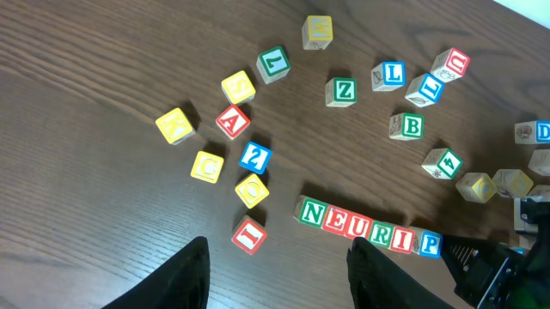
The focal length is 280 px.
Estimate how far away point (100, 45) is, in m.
0.325
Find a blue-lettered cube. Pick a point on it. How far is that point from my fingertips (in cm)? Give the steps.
Where the fingertips would meet: pixel (274, 253), depth ≈ 9.5 cm
Blue-lettered cube: pixel (388, 75), depth ≈ 35.0 cm
Forward = object depth - fingertip depth = 35.0 - 9.5 = 25.5 cm
Right of the fingertips ≈ 14.2 cm
Down from the fingertips ≈ -13.3 cm
Straight-line distance = √(forward² + right² + down²) = √(25.5² + 14.2² + (-13.3)²) = 32.1 cm
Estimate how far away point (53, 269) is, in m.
0.310
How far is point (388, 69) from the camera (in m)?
0.350
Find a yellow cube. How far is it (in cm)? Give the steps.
Location: (251, 190)
Edges: (241, 199), (262, 183)
Size in pixels = √((262 - 241)² + (199 - 183)²) = 26 px
True size ≈ 3.0 cm
Depth = focal length × true size / size in pixels = 280 × 3.0 / 26 = 32.3 cm
